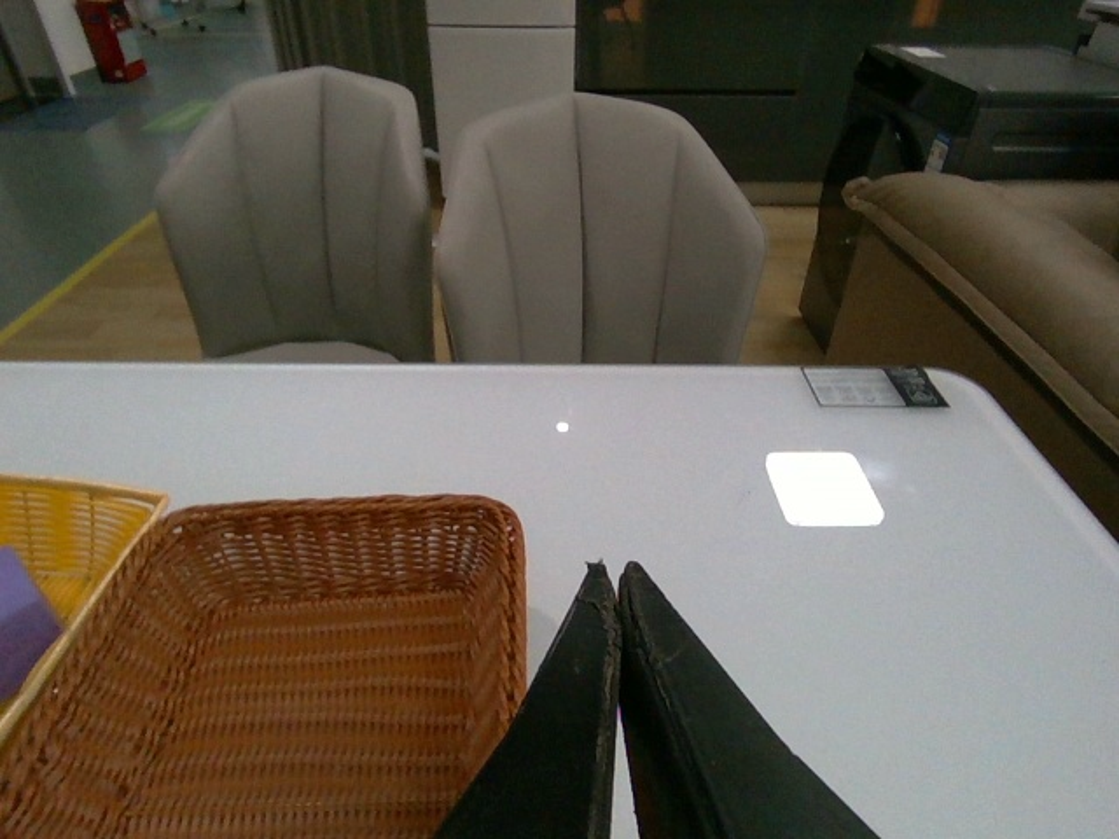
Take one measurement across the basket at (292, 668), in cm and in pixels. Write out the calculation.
Physical size: about 24.3 cm
Opposite edges: (58, 666), (525, 666)
Apparent size = 525 - 58 = 467 px
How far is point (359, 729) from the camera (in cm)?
39.2
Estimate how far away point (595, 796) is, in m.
0.061
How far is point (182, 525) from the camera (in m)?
0.440
